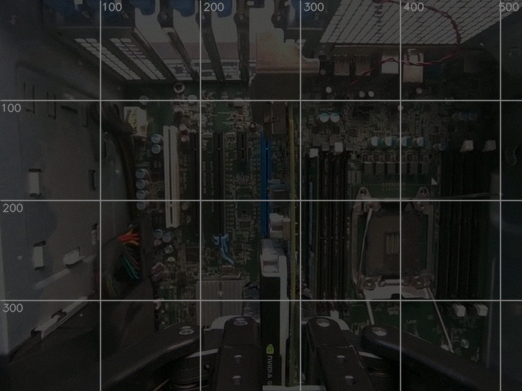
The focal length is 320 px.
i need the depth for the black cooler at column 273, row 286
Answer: 5.1 in
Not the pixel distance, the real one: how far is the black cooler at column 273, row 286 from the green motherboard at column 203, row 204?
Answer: 6.6 in
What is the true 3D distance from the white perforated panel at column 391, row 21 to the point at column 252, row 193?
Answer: 6.5 in
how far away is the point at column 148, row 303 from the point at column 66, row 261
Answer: 3.3 in
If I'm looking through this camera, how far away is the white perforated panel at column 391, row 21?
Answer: 8.1 in
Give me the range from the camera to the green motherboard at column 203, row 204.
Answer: 11.2 in
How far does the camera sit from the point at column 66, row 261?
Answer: 7.4 in
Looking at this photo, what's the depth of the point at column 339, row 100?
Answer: 11.0 in
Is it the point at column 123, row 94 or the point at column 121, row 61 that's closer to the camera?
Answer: the point at column 121, row 61
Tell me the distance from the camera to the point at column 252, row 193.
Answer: 11.2 in
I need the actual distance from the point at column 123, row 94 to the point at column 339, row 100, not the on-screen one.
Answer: 7.3 in
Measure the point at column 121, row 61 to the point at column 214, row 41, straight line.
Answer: 2.9 in
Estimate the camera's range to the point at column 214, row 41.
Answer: 7.5 in
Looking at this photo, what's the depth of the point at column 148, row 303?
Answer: 10.0 in
